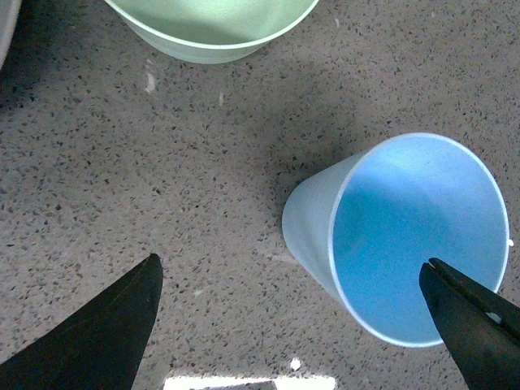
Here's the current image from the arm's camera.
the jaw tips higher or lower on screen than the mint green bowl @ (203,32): lower
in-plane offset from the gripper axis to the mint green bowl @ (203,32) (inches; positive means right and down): (-1.6, -2.4)
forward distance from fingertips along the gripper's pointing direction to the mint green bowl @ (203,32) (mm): 123
